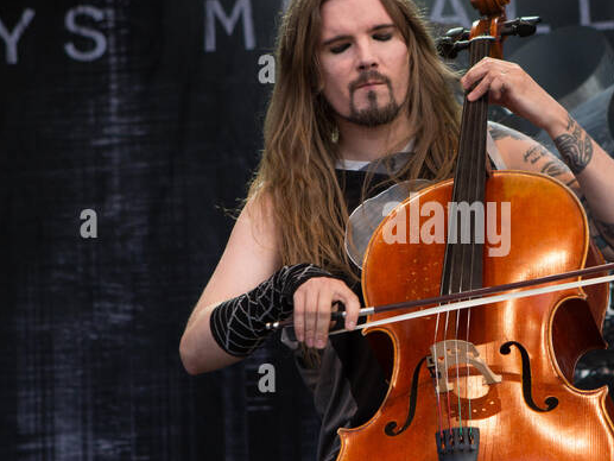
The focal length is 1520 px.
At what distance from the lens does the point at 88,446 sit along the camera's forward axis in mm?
4012

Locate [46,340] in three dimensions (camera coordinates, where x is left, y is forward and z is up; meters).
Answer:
(0.68, 4.06, -0.29)

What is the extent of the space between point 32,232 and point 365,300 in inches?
82.5

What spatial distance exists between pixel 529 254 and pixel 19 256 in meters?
2.24

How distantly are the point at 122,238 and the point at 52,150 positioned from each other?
0.31 meters

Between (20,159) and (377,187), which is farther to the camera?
(20,159)

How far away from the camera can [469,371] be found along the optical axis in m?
1.99

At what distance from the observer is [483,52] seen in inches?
95.7

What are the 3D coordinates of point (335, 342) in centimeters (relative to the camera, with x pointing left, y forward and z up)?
(-4, 219, -16)

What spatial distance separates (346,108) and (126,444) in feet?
5.44

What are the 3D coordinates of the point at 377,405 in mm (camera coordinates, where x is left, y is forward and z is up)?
(-101, 2180, -253)

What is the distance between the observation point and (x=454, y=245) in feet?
7.11

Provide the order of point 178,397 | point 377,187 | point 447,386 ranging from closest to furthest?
point 447,386
point 377,187
point 178,397

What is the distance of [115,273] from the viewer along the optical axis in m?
4.08

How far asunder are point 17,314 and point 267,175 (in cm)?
161

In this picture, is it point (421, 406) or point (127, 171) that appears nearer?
point (421, 406)

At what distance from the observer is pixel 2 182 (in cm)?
415

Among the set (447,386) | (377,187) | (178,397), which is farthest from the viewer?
(178,397)

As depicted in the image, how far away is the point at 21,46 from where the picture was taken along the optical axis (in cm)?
418

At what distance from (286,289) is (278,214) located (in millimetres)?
414

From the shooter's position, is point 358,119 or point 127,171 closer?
point 358,119

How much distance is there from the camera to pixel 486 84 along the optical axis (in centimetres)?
228

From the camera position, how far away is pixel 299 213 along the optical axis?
256cm
